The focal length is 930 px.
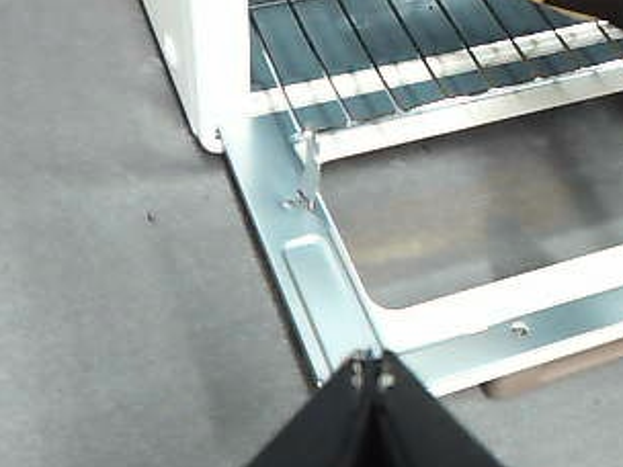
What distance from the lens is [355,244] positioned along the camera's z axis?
45.2 cm

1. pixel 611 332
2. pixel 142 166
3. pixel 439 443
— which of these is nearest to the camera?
pixel 439 443

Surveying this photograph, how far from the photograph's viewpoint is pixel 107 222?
454 millimetres

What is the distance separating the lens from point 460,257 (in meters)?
0.449

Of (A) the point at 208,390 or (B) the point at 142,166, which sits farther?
(B) the point at 142,166

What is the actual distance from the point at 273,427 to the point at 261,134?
0.135m

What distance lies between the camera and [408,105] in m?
0.471

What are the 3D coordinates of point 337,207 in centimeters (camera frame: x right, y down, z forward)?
(1.3, -1.3, 46.5)

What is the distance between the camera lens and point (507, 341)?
36.8cm

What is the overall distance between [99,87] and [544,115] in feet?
0.801

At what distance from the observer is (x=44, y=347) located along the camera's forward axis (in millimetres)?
413

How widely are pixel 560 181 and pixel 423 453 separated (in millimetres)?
404

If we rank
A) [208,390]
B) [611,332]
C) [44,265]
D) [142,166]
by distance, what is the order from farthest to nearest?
1. [142,166]
2. [44,265]
3. [208,390]
4. [611,332]

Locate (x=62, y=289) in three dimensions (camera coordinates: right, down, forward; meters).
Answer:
(-0.112, 0.025, 0.431)

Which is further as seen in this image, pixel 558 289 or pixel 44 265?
pixel 44 265

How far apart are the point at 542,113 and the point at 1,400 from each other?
31.1 cm

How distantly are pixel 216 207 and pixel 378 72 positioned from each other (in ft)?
0.341

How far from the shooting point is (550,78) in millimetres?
480

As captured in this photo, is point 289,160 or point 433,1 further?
point 433,1

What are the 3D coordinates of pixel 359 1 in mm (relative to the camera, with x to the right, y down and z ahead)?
(27, -129, 511)

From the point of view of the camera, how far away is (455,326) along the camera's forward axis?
1.227 ft

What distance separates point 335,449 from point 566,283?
12.15 inches

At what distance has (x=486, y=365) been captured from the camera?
0.361 m
